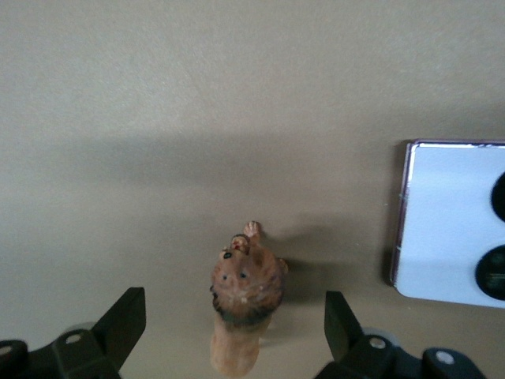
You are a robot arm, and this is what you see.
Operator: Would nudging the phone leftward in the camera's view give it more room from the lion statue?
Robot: no
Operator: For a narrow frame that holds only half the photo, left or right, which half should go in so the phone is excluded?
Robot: left
